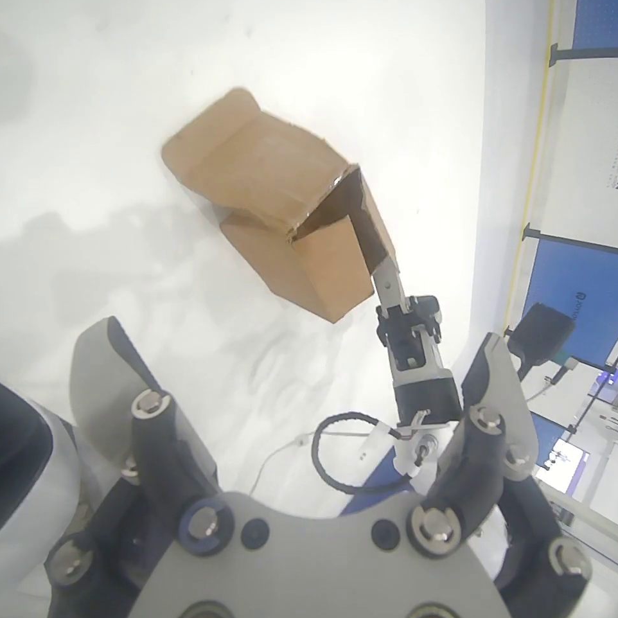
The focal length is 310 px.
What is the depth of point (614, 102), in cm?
197.4
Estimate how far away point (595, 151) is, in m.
2.245
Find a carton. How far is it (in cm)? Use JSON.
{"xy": [303, 219], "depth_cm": 17.2}
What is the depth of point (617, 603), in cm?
416.2
